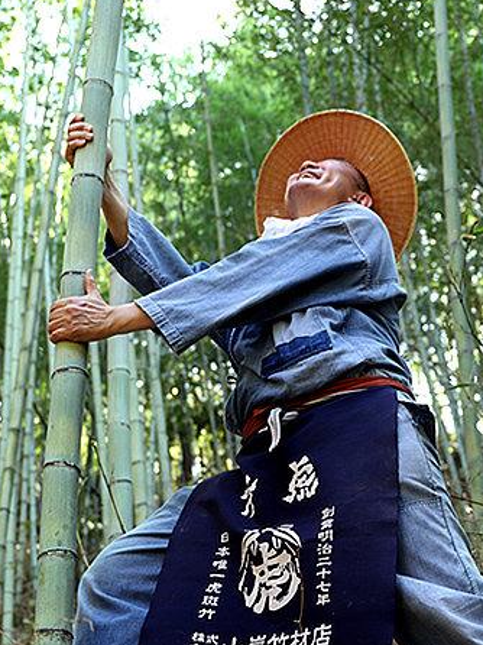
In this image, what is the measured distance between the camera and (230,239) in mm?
8038

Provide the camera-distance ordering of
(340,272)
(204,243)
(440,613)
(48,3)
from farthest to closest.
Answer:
(204,243)
(48,3)
(340,272)
(440,613)

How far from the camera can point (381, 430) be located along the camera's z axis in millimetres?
1793

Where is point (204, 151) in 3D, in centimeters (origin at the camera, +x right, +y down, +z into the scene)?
(-30, -140, 805)

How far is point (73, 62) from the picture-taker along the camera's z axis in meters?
4.02

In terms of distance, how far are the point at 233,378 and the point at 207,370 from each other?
17.7 feet

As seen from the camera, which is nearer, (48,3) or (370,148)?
(370,148)

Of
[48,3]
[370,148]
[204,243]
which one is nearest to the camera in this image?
[370,148]

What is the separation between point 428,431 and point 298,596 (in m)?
0.43

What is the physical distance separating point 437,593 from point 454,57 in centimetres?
526

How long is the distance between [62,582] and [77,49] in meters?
2.81

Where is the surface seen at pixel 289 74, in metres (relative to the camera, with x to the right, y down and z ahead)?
(0.31, -1.55, 6.12)

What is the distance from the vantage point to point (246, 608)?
1797 mm

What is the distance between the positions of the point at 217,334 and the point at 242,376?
106 millimetres

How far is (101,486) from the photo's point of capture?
19.2ft

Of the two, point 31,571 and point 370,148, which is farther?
point 31,571

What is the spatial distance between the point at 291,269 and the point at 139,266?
1.27 feet

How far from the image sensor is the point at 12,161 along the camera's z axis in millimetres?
7445

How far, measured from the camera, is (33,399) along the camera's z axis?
4698mm

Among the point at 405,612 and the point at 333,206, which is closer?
the point at 405,612

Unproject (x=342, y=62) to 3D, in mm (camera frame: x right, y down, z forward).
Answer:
(647, -1662, 6238)

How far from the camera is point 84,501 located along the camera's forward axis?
663 cm

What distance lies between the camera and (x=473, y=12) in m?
6.30
